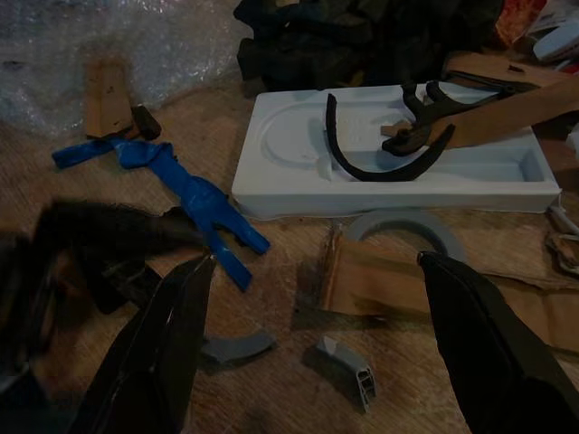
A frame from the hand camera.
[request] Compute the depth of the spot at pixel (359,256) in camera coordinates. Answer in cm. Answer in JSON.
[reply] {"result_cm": 18.9}
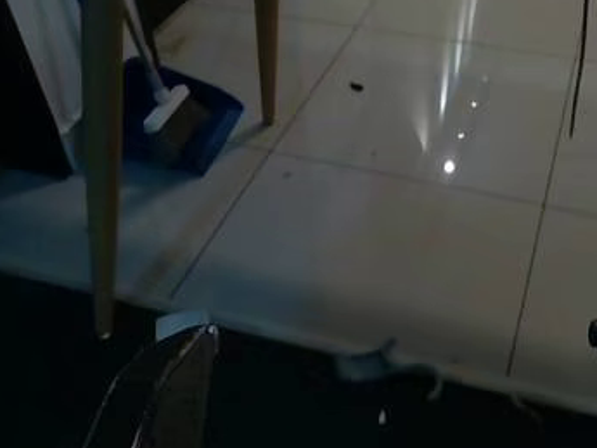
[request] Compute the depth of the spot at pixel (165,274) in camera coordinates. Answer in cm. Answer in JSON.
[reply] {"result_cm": 120.2}
